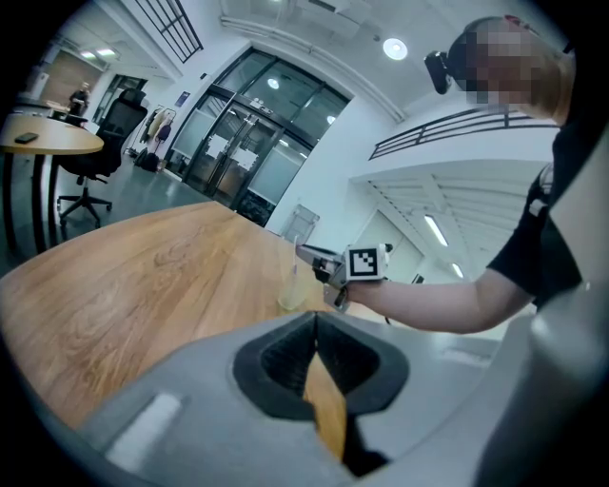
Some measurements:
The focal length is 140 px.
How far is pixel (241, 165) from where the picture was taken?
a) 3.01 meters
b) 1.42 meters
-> a
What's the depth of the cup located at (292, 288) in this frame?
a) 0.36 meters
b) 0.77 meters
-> a
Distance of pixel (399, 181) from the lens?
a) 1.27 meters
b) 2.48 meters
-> b
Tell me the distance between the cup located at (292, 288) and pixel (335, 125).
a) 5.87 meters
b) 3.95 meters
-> b
